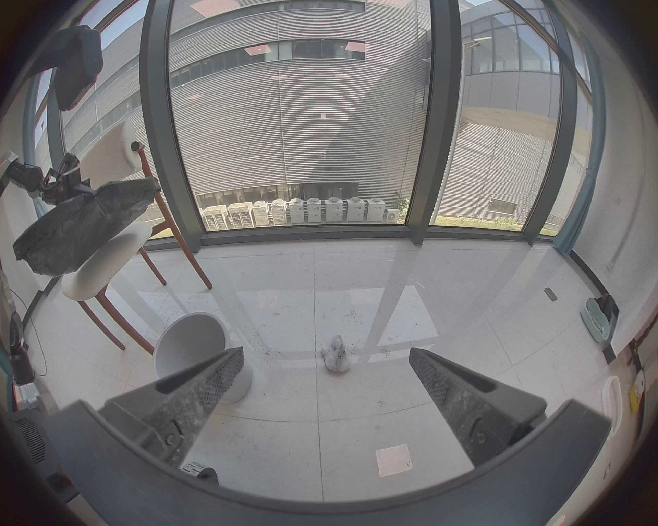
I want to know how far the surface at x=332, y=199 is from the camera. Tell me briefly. Roughly 105.9 cm.
